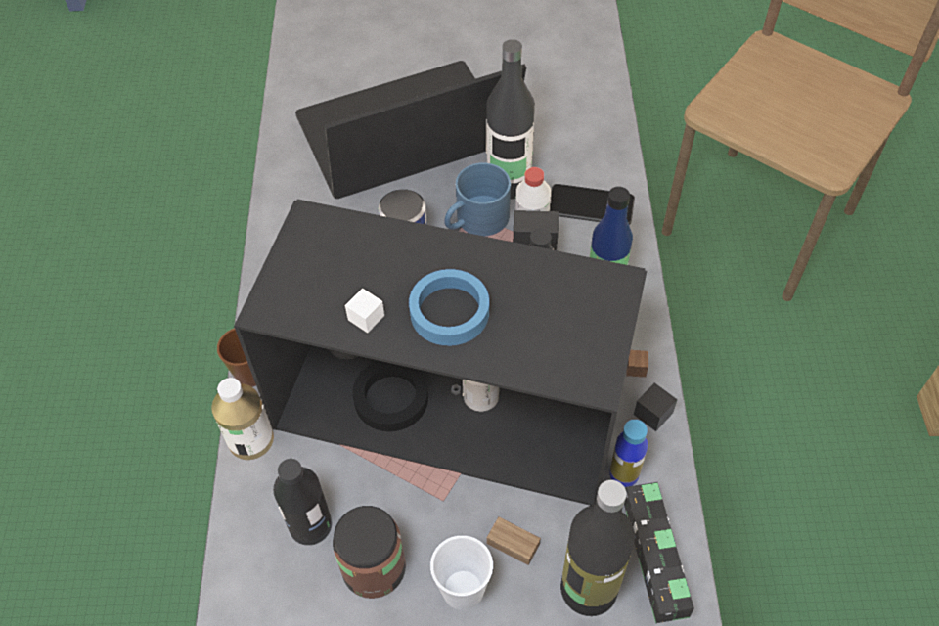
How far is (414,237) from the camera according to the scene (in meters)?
1.320

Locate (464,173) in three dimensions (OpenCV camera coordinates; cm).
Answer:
(-0.9, -22.9, 164.6)

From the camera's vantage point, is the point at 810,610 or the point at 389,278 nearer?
the point at 389,278

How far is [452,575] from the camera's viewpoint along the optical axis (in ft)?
4.385

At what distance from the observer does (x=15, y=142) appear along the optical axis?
310.6cm

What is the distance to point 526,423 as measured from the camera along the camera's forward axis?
1.463m

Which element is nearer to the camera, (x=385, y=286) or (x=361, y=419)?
(x=385, y=286)

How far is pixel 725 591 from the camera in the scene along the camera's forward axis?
2.269 metres

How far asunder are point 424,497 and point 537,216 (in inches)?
18.74

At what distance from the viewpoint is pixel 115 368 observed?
103.64 inches

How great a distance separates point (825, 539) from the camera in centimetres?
233.5

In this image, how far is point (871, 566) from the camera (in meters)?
2.296

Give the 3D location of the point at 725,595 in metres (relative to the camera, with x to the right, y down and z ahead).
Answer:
(0.578, 0.638, 2.264)

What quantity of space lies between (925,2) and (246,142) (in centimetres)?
191.6

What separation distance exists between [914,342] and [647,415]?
4.933 feet

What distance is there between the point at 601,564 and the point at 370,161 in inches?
31.58

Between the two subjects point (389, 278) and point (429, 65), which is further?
point (429, 65)
